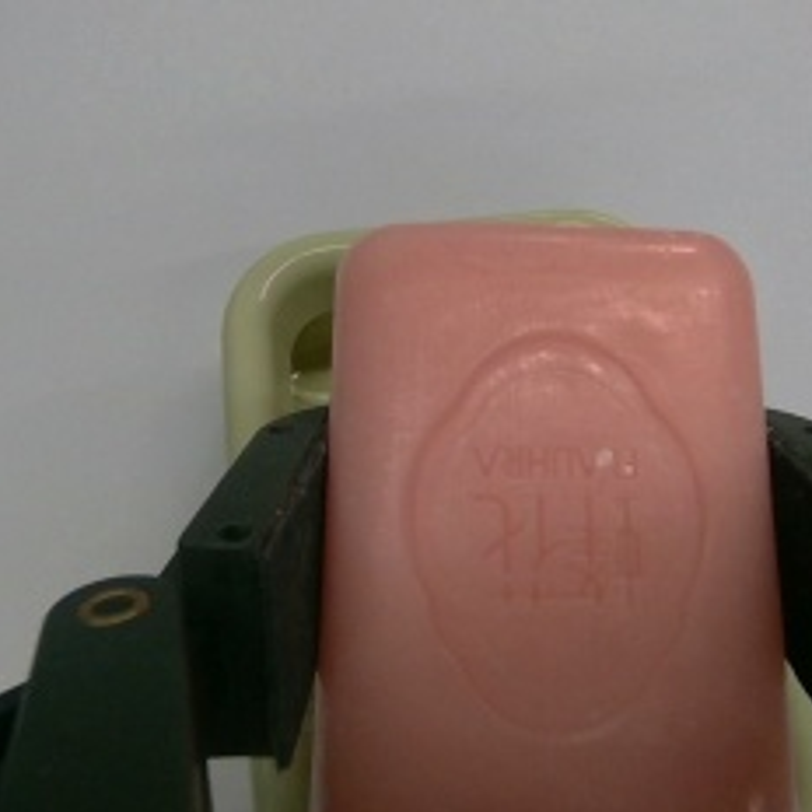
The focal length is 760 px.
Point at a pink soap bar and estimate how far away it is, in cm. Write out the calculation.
Pixel: (554, 635)
Endpoints: (327, 532), (771, 532)
Span in pixels = 771 - 327 = 444 px
Actual span ≈ 4.4 cm
Depth = focal length * actual span / span in pixels = 760 * 4.4 / 444 = 7.5 cm
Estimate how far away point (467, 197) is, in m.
0.187
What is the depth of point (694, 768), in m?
0.068
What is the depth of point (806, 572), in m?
0.076
